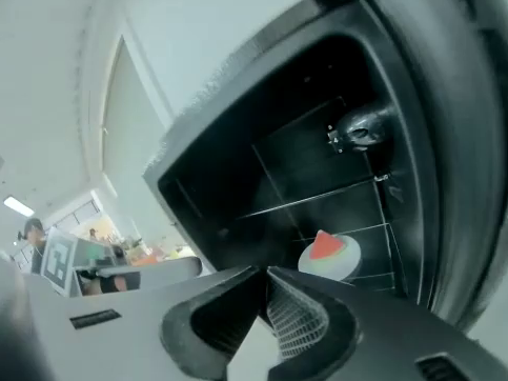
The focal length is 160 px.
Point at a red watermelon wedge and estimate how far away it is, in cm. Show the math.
Location: (326, 246)
Edges: (313, 243), (336, 254)
Size in pixels = sqrt((336 - 313)**2 + (254 - 243)**2) = 25 px
True size ~ 6.0 cm
Depth = focal length * true size / size in pixels = 160 * 6.0 / 25 = 38.4 cm
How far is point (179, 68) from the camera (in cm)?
50.7
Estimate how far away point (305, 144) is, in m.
0.413
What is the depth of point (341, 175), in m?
0.411
